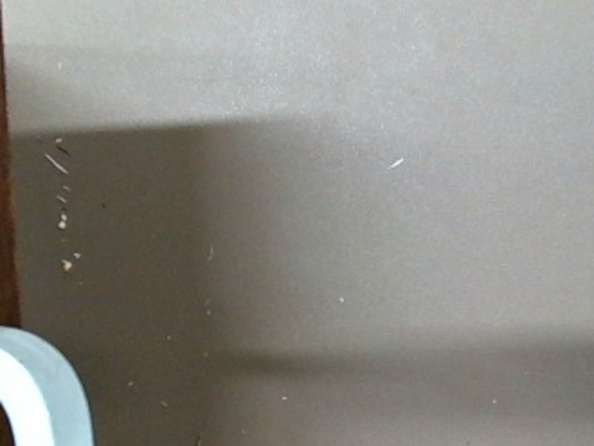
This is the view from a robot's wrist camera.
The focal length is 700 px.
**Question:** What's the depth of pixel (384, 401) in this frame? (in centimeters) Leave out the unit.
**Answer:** 26.7

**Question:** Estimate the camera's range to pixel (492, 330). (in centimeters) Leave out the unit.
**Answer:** 25.6

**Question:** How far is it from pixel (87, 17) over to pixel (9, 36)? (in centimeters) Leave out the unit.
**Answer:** 3.6

